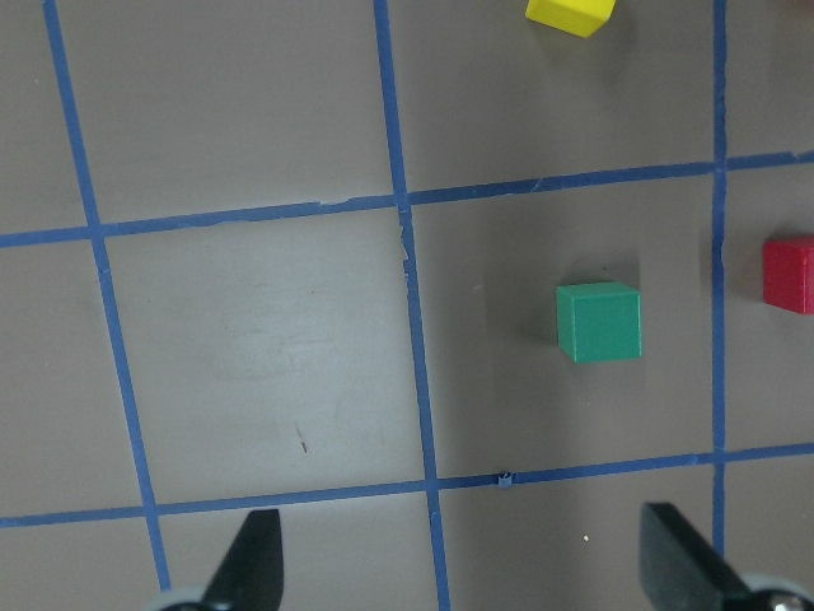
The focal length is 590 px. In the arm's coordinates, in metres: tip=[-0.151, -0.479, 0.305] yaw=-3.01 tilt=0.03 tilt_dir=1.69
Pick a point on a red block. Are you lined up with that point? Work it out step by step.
Red block: at (786, 257)
Spot straight below the gripper: (428, 321)
Error right in the image ~ 0.263 m
Error up in the image ~ 0.047 m
Image right, in the arm's axes = (cos(yaw), sin(yaw)) = (cos(-3.01), sin(-3.01)) = (-0.991, -0.131)
Image up, in the arm's axes = (-sin(yaw), cos(yaw)) = (0.131, -0.991)
Move = error right * image right + error up * image up = 0.263 * (-0.991, -0.131) + 0.047 * (0.131, -0.991) = (-0.254, -0.081) m
Goal = tip + move = (-0.151, -0.479) + (-0.254, -0.081) = (-0.405, -0.560) m
Length of the move = sqrt((-0.254)**2 + (-0.081)**2) = 0.267 m
Lined up (within 0.02 m)? 0.267 >= 0.02, so no
